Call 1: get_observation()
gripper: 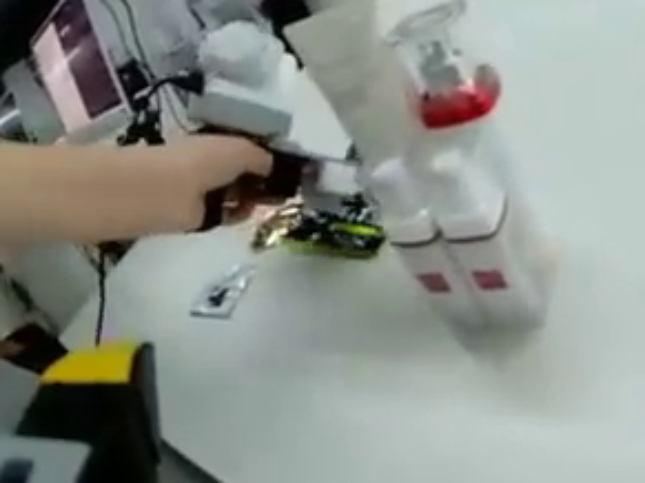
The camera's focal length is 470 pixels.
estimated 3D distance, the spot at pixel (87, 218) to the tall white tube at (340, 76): 17.6cm.
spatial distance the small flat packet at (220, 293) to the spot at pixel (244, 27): 25.0cm.
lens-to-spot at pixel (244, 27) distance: 29.3cm.
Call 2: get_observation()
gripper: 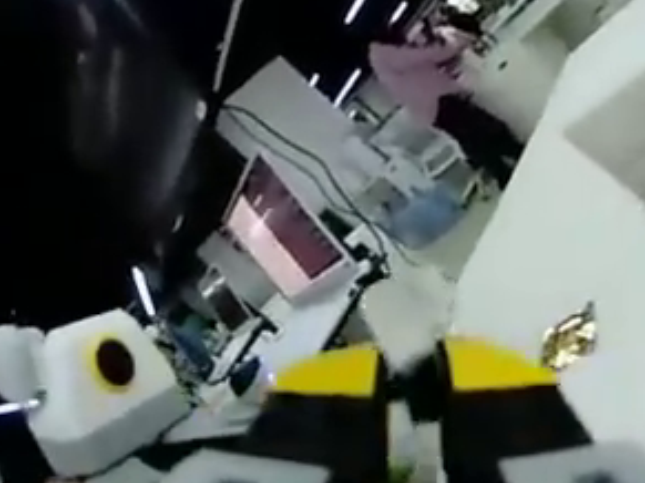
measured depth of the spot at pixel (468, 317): 60.1cm.
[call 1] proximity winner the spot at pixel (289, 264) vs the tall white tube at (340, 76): The tall white tube at (340, 76).
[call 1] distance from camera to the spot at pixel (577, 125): 32.8cm.
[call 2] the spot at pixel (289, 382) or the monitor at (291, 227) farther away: The monitor at (291, 227).
